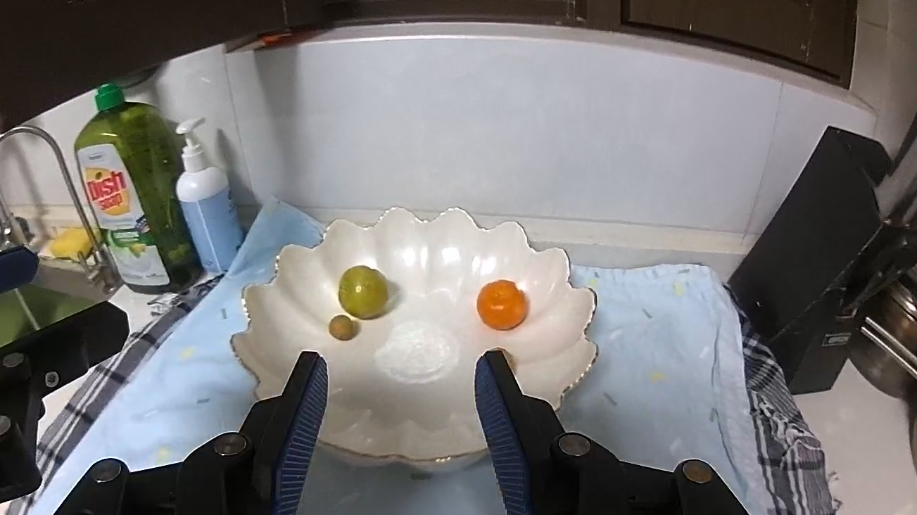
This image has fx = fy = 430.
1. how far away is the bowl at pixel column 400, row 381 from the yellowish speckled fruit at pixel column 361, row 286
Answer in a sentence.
The bowl at pixel column 400, row 381 lies at a distance from the yellowish speckled fruit at pixel column 361, row 286 of about 3.6 inches.
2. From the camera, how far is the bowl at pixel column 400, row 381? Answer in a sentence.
From the lens, the bowl at pixel column 400, row 381 is about 13.4 inches away.
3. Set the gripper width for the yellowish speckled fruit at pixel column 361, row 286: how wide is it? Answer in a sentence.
The yellowish speckled fruit at pixel column 361, row 286 measures 1.8 inches across.
